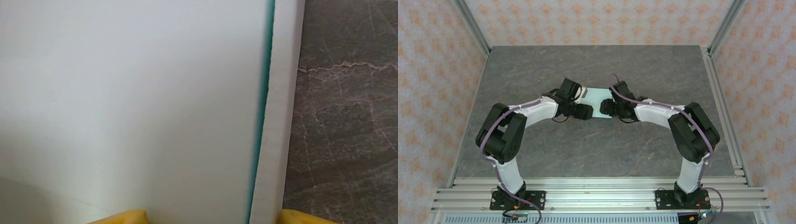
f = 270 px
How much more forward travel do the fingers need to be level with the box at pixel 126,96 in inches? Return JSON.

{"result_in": 1.1}

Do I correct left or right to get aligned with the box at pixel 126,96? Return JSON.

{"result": "left"}

